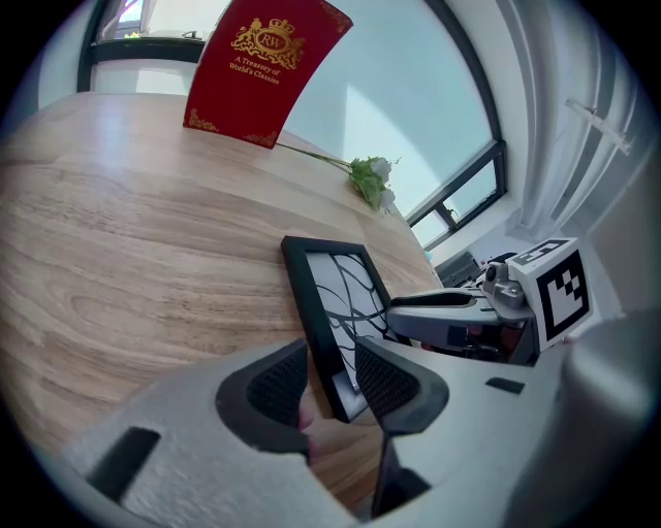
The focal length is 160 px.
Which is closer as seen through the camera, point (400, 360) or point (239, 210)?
point (400, 360)

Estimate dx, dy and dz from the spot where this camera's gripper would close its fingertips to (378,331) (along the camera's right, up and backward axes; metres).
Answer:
(0.040, -0.015, -0.030)

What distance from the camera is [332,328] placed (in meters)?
0.115

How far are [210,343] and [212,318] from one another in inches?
0.62

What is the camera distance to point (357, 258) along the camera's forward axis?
185 mm

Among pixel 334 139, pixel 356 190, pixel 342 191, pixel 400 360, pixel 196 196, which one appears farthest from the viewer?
pixel 334 139

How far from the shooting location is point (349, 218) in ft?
0.846

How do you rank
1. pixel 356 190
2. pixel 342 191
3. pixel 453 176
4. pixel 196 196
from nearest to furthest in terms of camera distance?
pixel 196 196 < pixel 342 191 < pixel 356 190 < pixel 453 176

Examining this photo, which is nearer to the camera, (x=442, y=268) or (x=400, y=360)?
(x=400, y=360)

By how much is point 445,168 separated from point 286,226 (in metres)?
1.519

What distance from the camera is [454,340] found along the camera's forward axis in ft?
0.314

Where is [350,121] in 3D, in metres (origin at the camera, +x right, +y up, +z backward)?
(0.115, 0.782, -0.680)

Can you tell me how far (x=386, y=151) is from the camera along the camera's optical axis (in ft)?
2.825

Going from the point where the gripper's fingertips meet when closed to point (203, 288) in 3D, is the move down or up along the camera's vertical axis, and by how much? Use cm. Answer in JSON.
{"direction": "up", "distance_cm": 3.6}

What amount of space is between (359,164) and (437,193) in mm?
1301

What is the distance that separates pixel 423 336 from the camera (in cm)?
11.8

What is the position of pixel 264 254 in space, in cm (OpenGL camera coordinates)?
(-5.6, 0.7, -12.7)

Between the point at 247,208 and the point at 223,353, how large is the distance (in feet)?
0.424

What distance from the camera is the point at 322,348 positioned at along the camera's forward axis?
0.105m

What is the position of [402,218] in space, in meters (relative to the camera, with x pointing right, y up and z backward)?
(0.258, 0.157, -0.513)

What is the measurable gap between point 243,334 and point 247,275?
4.3 centimetres

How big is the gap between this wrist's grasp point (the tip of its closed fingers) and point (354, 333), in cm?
2.1

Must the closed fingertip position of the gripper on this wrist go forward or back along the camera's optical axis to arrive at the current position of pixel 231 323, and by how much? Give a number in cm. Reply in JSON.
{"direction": "back", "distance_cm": 2.5}

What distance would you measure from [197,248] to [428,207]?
5.328 ft

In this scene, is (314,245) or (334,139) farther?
(334,139)

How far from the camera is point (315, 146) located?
1.396 ft

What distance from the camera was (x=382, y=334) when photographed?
14.1 centimetres
